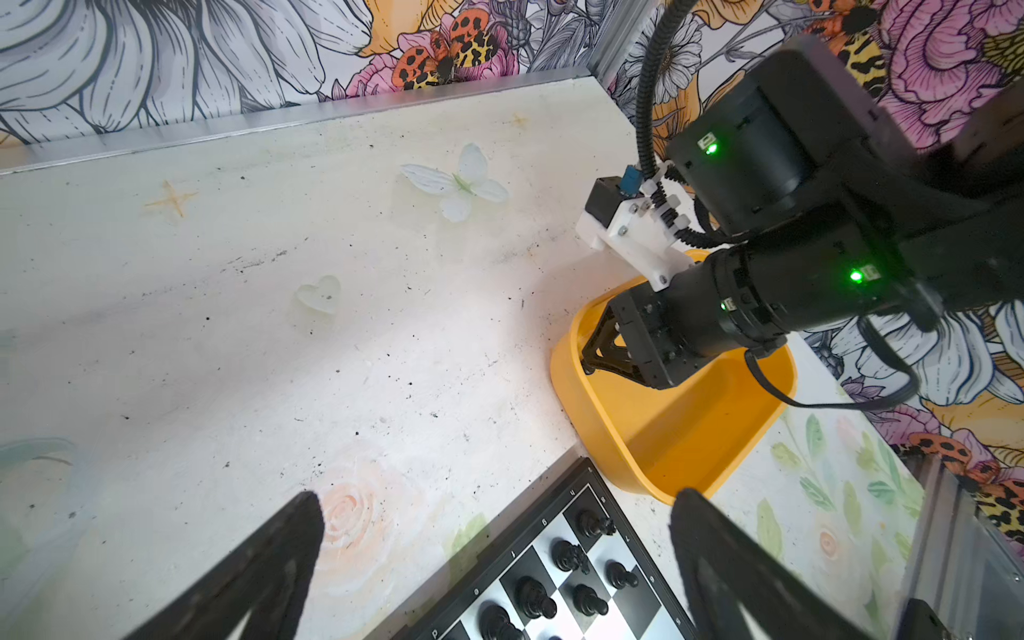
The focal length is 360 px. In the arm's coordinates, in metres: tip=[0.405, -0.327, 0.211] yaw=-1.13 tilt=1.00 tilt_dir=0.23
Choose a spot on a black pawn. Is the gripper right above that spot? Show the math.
Black pawn: pixel (588, 603)
Where the gripper would land: (410, 518)
Offset right in the picture ≈ 0.125 m
Offset up in the picture ≈ -0.050 m
Picture right, in the arm's axes = (cos(yaw), sin(yaw)) = (cos(-1.13), sin(-1.13)) = (0.427, -0.904)
Picture up, in the arm's axes = (-sin(yaw), cos(yaw)) = (0.904, 0.427)
Move = offset right × picture right + offset up × picture up = 0.125 × (0.427, -0.904) + (-0.050) × (0.904, 0.427) = (0.008, -0.134) m
Target = tip + move = (0.405, -0.327) + (0.008, -0.134) = (0.413, -0.461) m
Length of the move = √(0.008² + (-0.134)²) = 0.134 m
Lined up (within 0.02 m)? 0.134 ≥ 0.02, so no
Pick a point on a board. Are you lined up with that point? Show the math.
Board: pixel (563, 521)
Where the gripper would land: (410, 518)
Offset right in the picture ≈ 0.114 m
Offset up in the picture ≈ -0.003 m
Picture right, in the arm's axes = (cos(yaw), sin(yaw)) = (cos(-1.13), sin(-1.13)) = (0.427, -0.904)
Picture up, in the arm's axes = (-sin(yaw), cos(yaw)) = (0.904, 0.427)
Move = offset right × picture right + offset up × picture up = 0.114 × (0.427, -0.904) + (-0.003) × (0.904, 0.427) = (0.046, -0.104) m
Target = tip + move = (0.405, -0.327) + (0.046, -0.104) = (0.451, -0.431) m
Length of the move = √(0.046² + (-0.104)²) = 0.114 m
Lined up (within 0.02 m)? 0.114 ≥ 0.02, so no
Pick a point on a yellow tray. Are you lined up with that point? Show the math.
Yellow tray: pixel (666, 441)
Where the gripper would land: (410, 518)
Offset right in the picture ≈ 0.239 m
Offset up in the picture ≈ 0.059 m
Picture right, in the arm's axes = (cos(yaw), sin(yaw)) = (cos(-1.13), sin(-1.13)) = (0.427, -0.904)
Picture up, in the arm's axes = (-sin(yaw), cos(yaw)) = (0.904, 0.427)
Move = offset right × picture right + offset up × picture up = 0.239 × (0.427, -0.904) + 0.059 × (0.904, 0.427) = (0.155, -0.191) m
Target = tip + move = (0.405, -0.327) + (0.155, -0.191) = (0.560, -0.518) m
Length of the move = √(0.155² + (-0.191)²) = 0.246 m
Lined up (within 0.02 m)? 0.246 ≥ 0.02, so no
